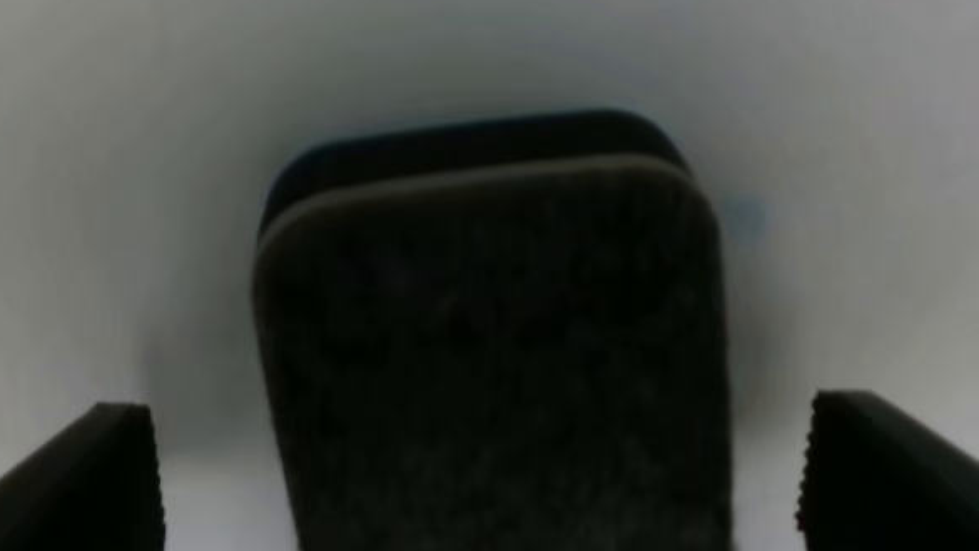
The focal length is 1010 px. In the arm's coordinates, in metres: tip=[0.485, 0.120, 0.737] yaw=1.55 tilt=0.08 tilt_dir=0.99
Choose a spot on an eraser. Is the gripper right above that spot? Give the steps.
Eraser: at (497, 359)
Spot straight below the gripper: (479, 432)
Offset right in the image ≈ 0.002 m
Offset up in the image ≈ 0.016 m
Image right, in the arm's axes = (cos(yaw), sin(yaw)) = (cos(1.55), sin(1.55)) = (0.021, 1.000)
Image up, in the arm's axes = (-sin(yaw), cos(yaw)) = (-1.000, 0.021)
Move = offset right · image right + offset up · image up = 0.002 · (0.021, 1.000) + 0.016 · (-1.000, 0.021) = (-0.016, 0.002) m
Target = tip + move = (0.485, 0.120) + (-0.016, 0.002) = (0.469, 0.122) m
Length of the move = √((-0.016)² + 0.002²) = 0.016 m
Lined up (within 0.02 m)? 0.016 < 0.02, so yes
